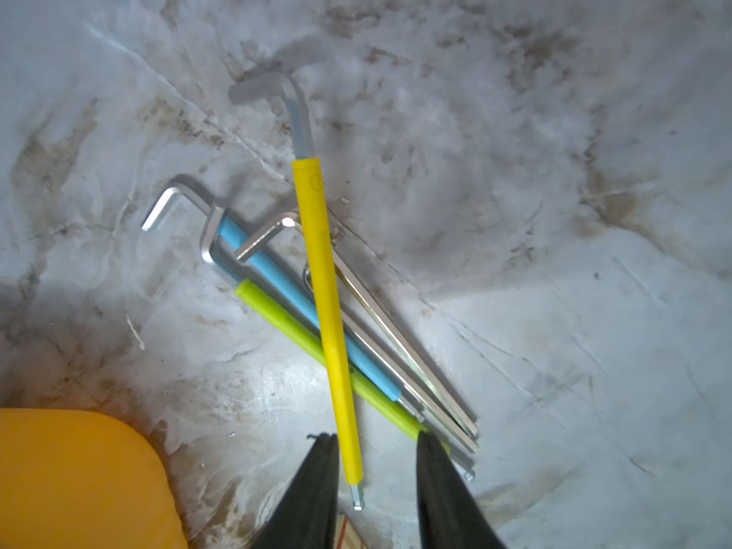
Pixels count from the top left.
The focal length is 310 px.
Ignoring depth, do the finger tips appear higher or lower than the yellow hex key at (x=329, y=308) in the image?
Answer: Lower
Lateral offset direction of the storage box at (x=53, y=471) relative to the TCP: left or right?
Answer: Left
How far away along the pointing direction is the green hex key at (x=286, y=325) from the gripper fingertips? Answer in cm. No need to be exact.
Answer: 5 centimeters
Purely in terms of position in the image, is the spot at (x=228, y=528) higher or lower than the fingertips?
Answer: Lower
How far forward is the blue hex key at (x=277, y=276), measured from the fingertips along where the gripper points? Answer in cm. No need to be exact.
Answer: 5 centimeters
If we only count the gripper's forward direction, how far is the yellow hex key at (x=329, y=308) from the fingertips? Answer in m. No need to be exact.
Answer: 0.04 meters
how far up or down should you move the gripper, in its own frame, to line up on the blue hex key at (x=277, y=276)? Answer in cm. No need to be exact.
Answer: Up 3 centimeters
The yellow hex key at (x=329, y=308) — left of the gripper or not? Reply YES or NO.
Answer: YES
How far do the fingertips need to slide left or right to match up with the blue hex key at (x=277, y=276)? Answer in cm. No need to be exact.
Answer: Left 4 centimeters
